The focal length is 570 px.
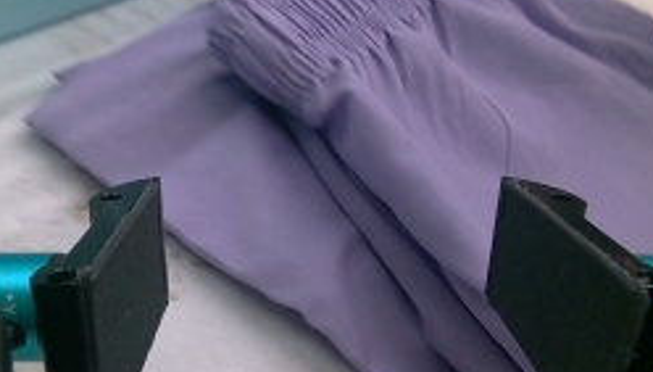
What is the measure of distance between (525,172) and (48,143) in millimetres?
145

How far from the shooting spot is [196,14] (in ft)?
0.639

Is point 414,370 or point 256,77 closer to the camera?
point 414,370

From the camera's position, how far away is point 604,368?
77mm

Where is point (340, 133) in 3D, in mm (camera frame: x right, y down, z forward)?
(3, -14, 154)

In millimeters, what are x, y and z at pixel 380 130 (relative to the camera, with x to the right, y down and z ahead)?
(13, -14, 149)

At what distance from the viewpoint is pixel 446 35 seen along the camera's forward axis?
210 mm

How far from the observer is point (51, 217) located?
137mm

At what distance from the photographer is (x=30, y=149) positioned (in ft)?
0.490

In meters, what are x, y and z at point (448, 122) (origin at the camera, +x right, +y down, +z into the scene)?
(0.038, -0.020, 0.186)

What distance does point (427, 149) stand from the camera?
0.176 m

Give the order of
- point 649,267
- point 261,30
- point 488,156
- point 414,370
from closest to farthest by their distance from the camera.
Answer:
1. point 649,267
2. point 414,370
3. point 261,30
4. point 488,156

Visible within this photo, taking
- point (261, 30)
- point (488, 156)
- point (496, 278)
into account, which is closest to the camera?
point (496, 278)

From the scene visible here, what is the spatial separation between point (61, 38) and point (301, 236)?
4.19 inches

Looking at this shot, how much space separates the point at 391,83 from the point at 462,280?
77mm

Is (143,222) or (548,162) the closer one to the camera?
(143,222)

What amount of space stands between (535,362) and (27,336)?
7.5cm

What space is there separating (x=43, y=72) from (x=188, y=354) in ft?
0.336

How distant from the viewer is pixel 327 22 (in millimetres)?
186

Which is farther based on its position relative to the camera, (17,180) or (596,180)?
(596,180)

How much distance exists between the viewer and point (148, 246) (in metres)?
0.089

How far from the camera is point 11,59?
0.170m

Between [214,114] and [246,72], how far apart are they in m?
0.015
